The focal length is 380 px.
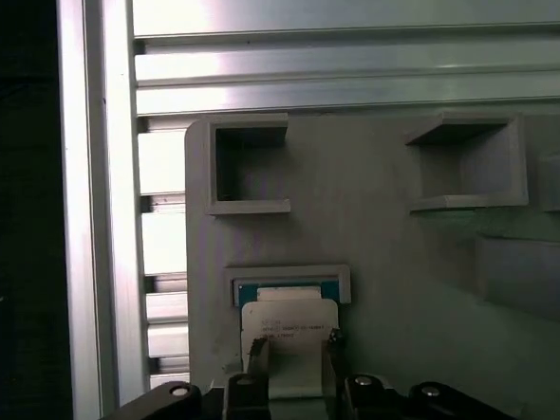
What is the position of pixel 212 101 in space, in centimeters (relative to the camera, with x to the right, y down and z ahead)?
(-3.4, -5.5, 18.9)

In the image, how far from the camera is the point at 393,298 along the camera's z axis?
0.184m

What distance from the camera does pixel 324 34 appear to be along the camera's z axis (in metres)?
0.193

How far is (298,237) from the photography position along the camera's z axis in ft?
0.600

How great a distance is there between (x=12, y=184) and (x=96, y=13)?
102.0 centimetres

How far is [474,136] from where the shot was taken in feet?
0.556

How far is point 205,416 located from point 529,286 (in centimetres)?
13.4

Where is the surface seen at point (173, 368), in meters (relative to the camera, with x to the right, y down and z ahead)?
(-0.053, 0.078, 0.185)

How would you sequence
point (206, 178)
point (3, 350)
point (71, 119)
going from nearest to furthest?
1. point (206, 178)
2. point (71, 119)
3. point (3, 350)

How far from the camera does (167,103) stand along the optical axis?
18.8 cm

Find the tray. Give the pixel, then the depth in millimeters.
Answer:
[380, 249], 184 millimeters

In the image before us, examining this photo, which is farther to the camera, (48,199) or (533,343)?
(48,199)

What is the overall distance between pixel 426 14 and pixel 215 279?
0.173 metres

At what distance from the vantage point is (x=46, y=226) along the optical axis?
3.255 feet

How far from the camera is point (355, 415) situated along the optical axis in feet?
0.305

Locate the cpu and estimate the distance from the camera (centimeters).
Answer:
(289, 322), 16.4 centimeters

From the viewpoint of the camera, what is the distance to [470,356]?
0.608ft

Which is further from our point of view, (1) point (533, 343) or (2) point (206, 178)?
(1) point (533, 343)

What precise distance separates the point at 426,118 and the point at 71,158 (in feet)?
0.583
